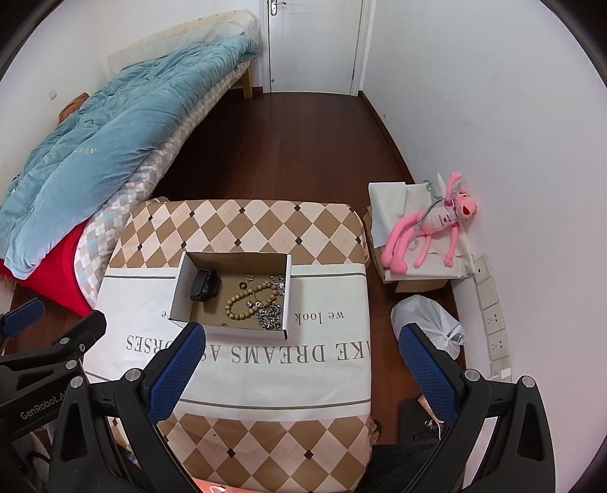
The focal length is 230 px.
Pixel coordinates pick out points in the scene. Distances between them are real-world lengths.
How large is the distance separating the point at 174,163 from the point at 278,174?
0.72 meters

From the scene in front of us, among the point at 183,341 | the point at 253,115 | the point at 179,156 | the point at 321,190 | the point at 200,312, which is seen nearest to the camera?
the point at 183,341

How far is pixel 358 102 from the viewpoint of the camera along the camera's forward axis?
1817mm

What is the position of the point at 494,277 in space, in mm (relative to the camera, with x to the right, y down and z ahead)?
(608, 60, 551)

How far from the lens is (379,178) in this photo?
1242mm

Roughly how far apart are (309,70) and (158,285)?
87.70 inches

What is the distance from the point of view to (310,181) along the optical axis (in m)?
1.20

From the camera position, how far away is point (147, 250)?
434 millimetres

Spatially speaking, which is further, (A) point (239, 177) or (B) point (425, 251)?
(A) point (239, 177)

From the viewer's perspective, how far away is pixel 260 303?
1.239 ft

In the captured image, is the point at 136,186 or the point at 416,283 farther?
the point at 416,283

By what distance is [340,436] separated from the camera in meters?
0.28

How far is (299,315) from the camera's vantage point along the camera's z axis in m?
0.38

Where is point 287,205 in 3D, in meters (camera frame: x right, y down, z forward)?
(-0.030, -0.114, 0.500)

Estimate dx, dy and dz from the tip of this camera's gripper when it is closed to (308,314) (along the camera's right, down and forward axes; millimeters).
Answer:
(10, 57, 253)

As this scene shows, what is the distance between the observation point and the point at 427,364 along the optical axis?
0.08 m

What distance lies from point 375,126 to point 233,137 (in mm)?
1077

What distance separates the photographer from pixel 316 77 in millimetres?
1724

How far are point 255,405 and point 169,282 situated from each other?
0.28 metres

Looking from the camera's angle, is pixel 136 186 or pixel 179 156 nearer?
pixel 136 186

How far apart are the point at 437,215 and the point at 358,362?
62.7 centimetres

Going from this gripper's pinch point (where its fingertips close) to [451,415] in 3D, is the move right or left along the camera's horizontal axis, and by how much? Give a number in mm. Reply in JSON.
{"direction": "right", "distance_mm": 52}

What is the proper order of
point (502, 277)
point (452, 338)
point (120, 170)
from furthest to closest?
point (452, 338)
point (502, 277)
point (120, 170)

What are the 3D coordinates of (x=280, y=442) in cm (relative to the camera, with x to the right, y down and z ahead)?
(-3.2, 28.0, 27.2)

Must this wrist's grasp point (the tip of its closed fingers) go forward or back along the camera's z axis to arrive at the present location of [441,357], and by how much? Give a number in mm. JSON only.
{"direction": "back", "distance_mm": 54}

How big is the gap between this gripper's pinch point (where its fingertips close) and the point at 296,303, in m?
0.27

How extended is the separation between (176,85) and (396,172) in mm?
1261
